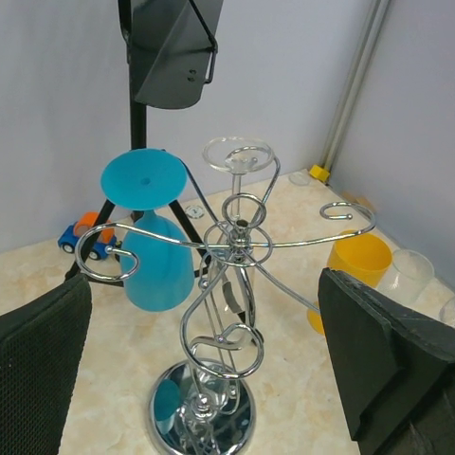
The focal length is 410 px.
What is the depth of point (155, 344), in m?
0.620
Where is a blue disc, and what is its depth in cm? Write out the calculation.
Position in the image: (143, 177)
Edges: (100, 179), (186, 179)
Size in pixels = 186 - 100 = 86 px
Physical size ≈ 7.5 cm
Distance from the camera = focal length × physical size / size in pixels = 410 × 7.5 / 86 = 35.8 cm
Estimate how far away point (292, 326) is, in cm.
67.0
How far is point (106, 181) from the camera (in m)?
0.357
